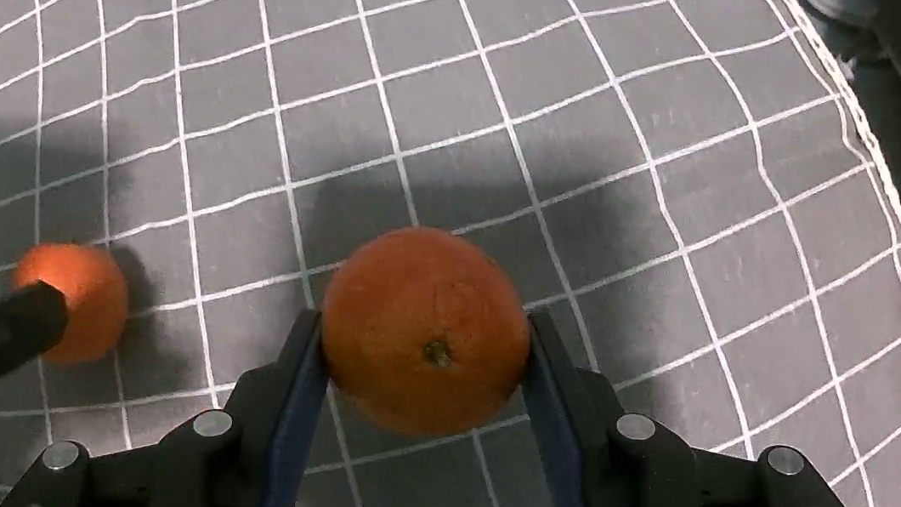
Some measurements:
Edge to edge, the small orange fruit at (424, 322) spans 43 mm.
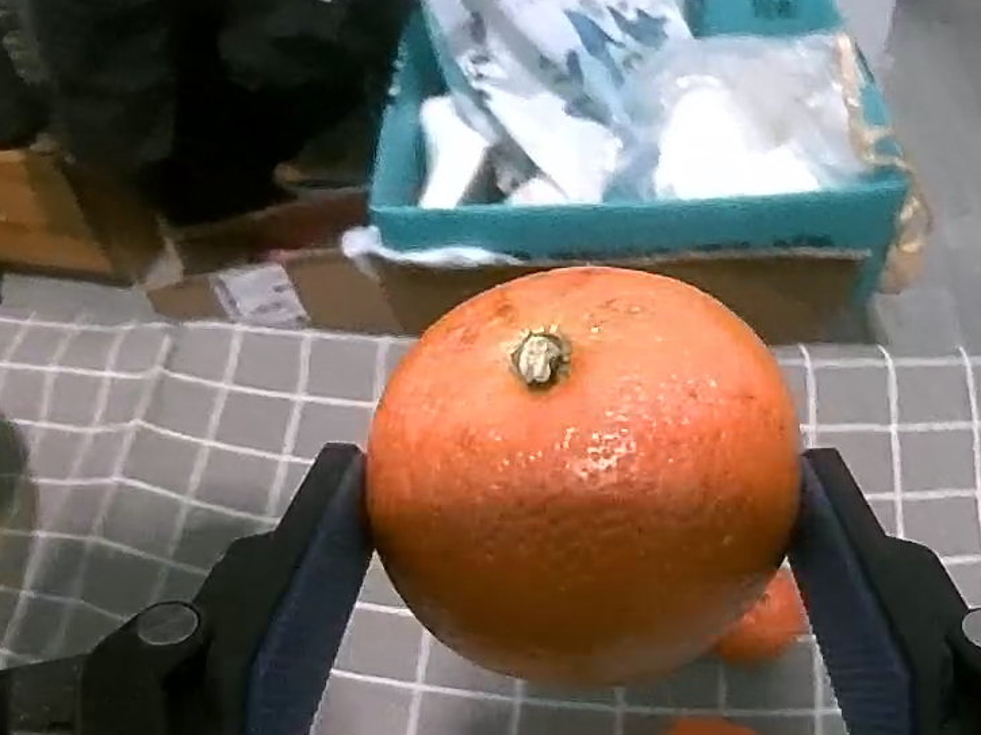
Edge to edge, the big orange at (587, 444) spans 55 mm.
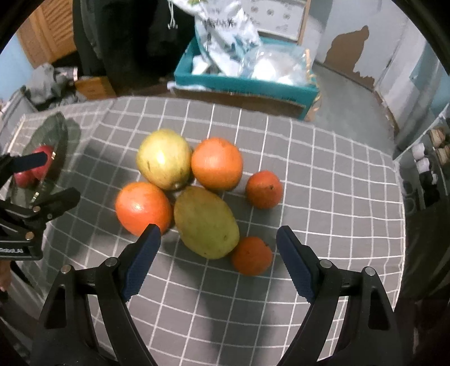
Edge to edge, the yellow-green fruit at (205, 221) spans 75 mm.
